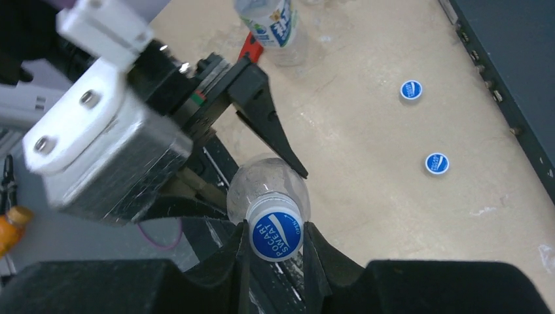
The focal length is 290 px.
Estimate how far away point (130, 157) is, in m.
0.087
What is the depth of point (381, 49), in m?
0.437
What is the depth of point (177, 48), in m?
0.574
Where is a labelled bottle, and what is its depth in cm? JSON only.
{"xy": [268, 201], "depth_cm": 14.9}
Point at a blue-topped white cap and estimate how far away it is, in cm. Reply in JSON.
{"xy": [436, 160], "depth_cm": 37.6}
